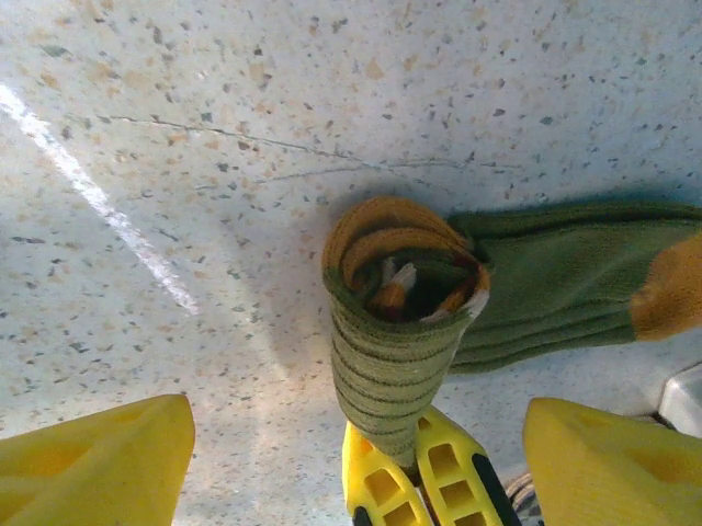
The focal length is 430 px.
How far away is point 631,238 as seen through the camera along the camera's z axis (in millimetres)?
166

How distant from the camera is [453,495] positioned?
5.98 inches

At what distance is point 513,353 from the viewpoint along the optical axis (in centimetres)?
21.1

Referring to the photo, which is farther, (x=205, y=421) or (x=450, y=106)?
(x=205, y=421)

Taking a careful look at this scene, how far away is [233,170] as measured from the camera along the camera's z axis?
0.117m

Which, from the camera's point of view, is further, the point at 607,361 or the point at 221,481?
the point at 607,361

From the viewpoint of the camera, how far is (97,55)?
0.092 meters

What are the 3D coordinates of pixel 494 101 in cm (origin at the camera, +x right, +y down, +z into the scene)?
(4.2, -4.8, 12.6)

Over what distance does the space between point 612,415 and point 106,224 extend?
127 mm

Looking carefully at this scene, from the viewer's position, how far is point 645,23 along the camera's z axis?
4.88 inches

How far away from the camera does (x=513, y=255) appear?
160 mm

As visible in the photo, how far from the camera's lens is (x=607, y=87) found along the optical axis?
0.439 ft

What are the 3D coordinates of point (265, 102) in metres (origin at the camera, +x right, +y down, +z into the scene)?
(-0.022, -0.041, 0.108)

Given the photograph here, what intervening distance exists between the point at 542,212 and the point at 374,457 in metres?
0.112

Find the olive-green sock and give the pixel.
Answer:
[406,318]

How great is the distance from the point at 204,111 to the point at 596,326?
200 mm
